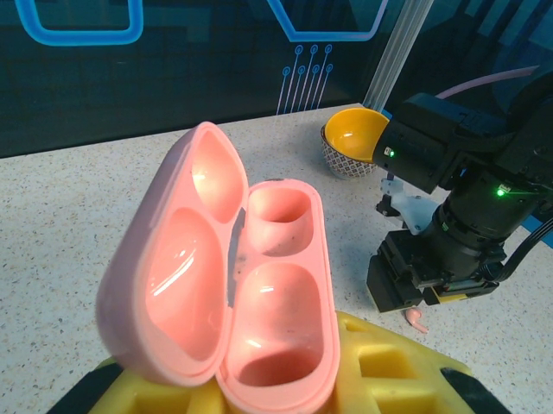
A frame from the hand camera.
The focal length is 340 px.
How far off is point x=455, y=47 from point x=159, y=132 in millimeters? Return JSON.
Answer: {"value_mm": 586}
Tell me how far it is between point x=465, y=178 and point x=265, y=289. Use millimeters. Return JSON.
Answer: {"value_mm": 249}
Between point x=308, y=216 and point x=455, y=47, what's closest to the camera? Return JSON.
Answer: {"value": "point x=308, y=216"}
